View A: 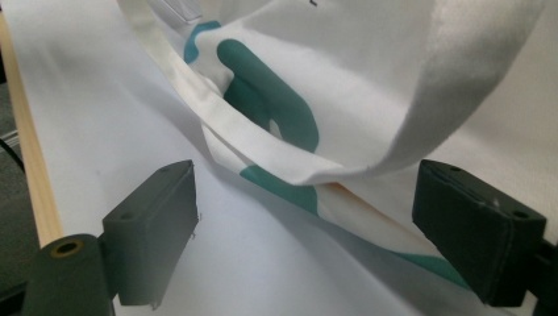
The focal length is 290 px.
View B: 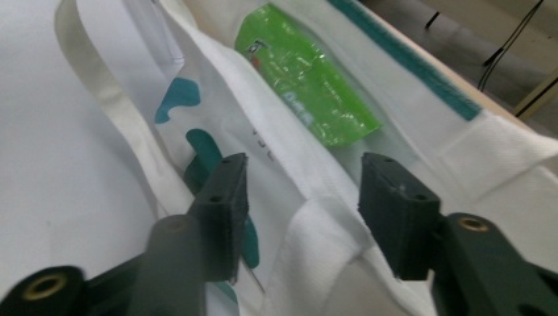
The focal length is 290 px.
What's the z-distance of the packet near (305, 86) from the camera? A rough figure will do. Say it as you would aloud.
sixteen centimetres
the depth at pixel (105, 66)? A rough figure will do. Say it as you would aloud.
twenty-two centimetres
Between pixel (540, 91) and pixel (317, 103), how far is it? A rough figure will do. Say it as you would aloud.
one hundred fifty-seven centimetres
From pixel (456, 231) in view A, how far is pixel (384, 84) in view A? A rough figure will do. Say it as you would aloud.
nine centimetres
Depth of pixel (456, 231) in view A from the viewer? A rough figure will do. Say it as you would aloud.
eight centimetres
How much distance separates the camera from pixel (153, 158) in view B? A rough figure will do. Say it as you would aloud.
twenty-three centimetres
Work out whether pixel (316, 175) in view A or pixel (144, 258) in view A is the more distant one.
pixel (316, 175) in view A
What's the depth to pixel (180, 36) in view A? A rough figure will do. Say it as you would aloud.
thirty-six centimetres
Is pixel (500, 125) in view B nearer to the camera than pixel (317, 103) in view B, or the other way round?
pixel (500, 125) in view B
